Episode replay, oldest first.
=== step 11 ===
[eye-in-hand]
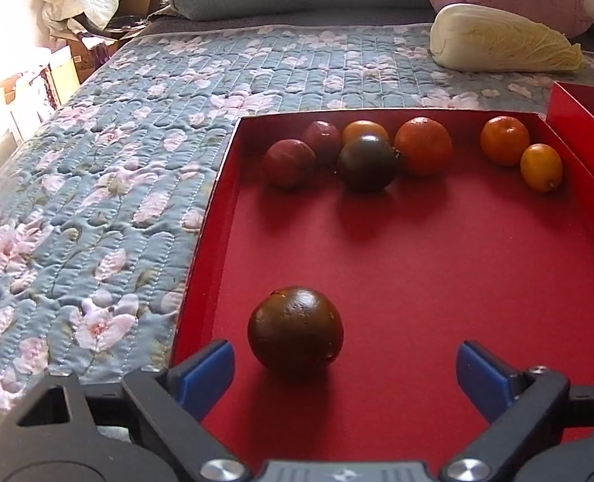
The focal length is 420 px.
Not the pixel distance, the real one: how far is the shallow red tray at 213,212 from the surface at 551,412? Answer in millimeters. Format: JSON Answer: {"value_mm": 194}
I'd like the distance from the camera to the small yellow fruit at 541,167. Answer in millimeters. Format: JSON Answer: {"value_mm": 247}
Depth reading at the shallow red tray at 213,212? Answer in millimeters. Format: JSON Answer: {"value_mm": 229}
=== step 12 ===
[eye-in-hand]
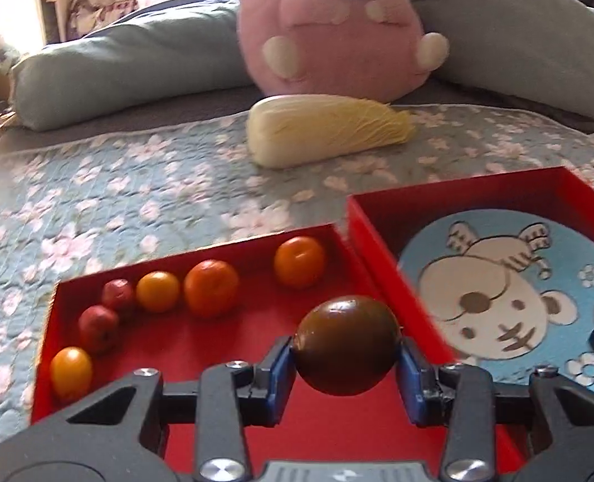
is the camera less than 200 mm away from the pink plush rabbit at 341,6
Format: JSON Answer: {"value": false}
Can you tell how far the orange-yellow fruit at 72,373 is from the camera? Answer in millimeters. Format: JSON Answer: {"value_mm": 239}
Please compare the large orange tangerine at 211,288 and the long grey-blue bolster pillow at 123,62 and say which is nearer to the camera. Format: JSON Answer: {"value": "large orange tangerine"}
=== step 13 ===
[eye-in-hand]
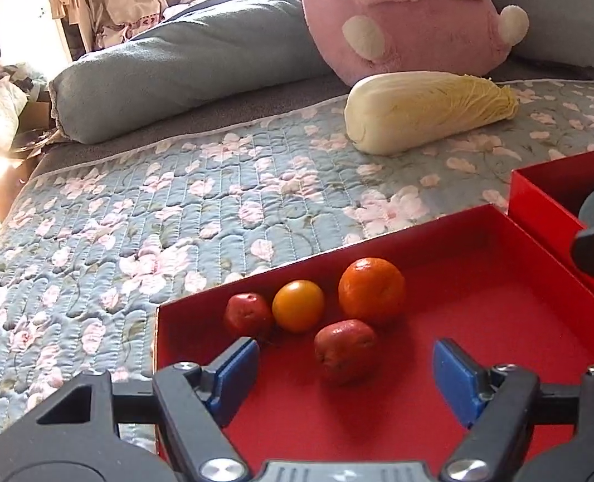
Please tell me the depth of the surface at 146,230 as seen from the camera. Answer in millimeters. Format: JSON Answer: {"value_mm": 379}
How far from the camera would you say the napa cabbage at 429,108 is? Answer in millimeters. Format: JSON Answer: {"value_mm": 386}
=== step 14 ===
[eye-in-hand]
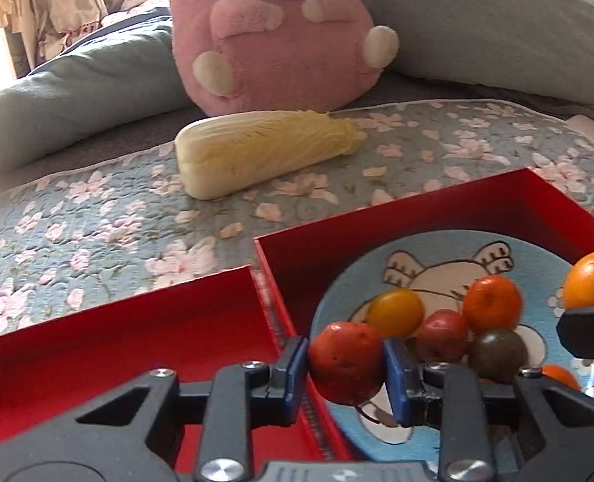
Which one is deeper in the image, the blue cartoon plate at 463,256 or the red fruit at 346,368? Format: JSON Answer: {"value": "blue cartoon plate"}
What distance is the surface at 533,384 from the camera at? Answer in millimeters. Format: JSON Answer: {"value_mm": 85}
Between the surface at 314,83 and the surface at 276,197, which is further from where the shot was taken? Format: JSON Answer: {"value": "surface at 314,83"}
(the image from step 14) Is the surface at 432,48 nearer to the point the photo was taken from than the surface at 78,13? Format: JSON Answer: {"value": true}
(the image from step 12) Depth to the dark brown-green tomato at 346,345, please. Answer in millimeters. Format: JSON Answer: {"value_mm": 133}
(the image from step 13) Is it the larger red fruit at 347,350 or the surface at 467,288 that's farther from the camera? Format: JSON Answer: {"value": "surface at 467,288"}
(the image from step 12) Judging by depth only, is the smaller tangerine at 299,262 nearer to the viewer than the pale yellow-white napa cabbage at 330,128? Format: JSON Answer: {"value": true}
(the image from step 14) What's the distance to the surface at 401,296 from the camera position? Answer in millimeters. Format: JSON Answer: {"value_mm": 257}
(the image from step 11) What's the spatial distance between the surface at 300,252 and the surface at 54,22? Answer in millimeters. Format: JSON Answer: {"value_mm": 1919}
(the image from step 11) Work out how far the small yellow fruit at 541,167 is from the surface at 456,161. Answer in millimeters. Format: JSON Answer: {"value_mm": 66}
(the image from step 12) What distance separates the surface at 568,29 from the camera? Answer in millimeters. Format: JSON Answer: {"value_mm": 565}
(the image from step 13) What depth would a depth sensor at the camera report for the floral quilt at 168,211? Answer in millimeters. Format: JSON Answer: {"value_mm": 401}
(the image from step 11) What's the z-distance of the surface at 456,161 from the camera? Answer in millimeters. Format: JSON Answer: {"value_mm": 292}
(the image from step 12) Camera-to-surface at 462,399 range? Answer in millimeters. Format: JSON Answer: {"value_mm": 83}
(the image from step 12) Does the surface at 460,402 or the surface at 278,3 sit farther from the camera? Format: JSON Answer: {"value": "surface at 278,3"}
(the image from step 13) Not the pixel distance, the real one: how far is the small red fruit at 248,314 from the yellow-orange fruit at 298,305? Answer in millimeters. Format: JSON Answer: {"value_mm": 30}
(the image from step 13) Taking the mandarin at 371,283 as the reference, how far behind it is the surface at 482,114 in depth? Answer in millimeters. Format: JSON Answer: {"value_mm": 174}
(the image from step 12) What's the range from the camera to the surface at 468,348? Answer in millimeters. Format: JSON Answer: {"value_mm": 263}
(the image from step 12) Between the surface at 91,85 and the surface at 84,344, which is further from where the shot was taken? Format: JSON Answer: {"value": "surface at 91,85"}
